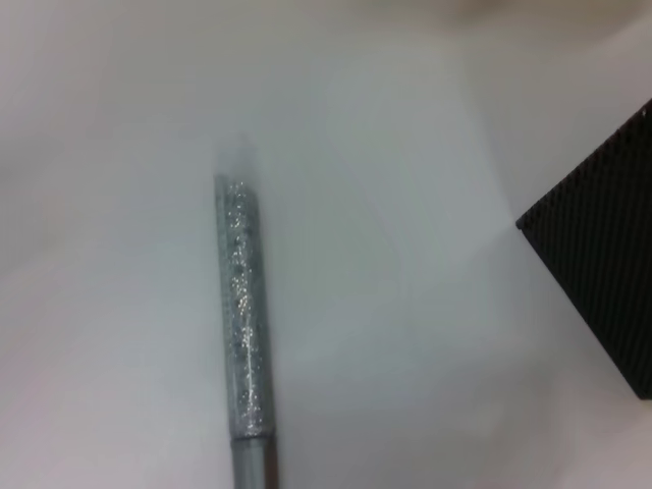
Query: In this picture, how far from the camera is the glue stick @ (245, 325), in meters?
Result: 0.194 m
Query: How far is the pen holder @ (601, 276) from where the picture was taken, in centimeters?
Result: 18.5 cm
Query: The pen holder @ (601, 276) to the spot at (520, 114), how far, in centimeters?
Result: 7.5 cm
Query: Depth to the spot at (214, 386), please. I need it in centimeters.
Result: 19.7 cm
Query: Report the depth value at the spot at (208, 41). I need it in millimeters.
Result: 233 mm
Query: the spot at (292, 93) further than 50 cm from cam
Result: No
